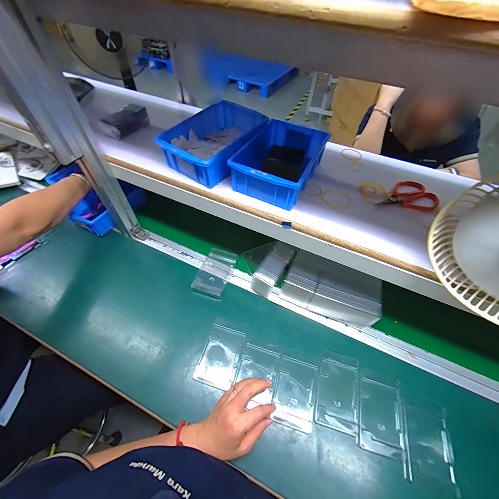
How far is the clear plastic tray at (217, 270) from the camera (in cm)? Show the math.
Edges: (225, 250), (204, 294)
Actual size ≈ 12.5 cm
Apparent size = sqrt((225 - 204)^2 + (294 - 250)^2) = 49 px
Focal length ≈ 230 px
Depth = focal length * actual size / apparent size = 230 * 12.5 / 49 = 58.7 cm
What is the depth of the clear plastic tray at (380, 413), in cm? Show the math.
Edges: (382, 383), (380, 455)
Actual size ≈ 13.4 cm
Apparent size = sqrt((382 - 380)^2 + (455 - 383)^2) = 72 px
Depth = focal length * actual size / apparent size = 230 * 13.4 / 72 = 42.8 cm
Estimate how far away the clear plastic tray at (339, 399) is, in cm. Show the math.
Edges: (336, 354), (335, 430)
Actual size ≈ 14.7 cm
Apparent size = sqrt((336 - 335)^2 + (430 - 354)^2) = 76 px
Depth = focal length * actual size / apparent size = 230 * 14.7 / 76 = 44.5 cm
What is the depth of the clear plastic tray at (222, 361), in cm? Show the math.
Edges: (233, 329), (211, 387)
Actual size ≈ 12.9 cm
Apparent size = sqrt((233 - 211)^2 + (387 - 329)^2) = 62 px
Depth = focal length * actual size / apparent size = 230 * 12.9 / 62 = 47.9 cm
